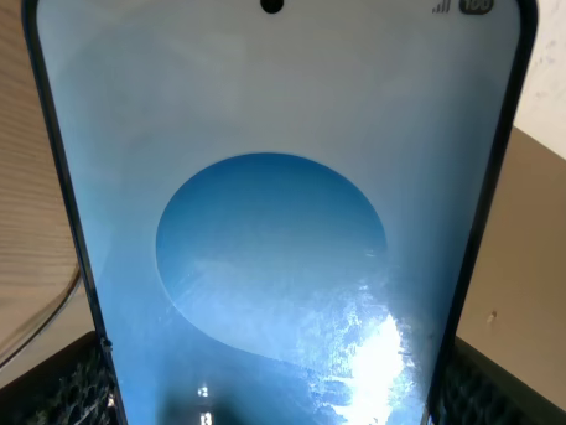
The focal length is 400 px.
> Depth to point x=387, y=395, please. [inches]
I'd say 3.6 inches.
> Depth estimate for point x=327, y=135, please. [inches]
2.6 inches, roughly.
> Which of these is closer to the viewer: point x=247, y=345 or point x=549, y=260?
That's point x=247, y=345.
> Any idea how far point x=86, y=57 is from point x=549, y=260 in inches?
~32.1 inches
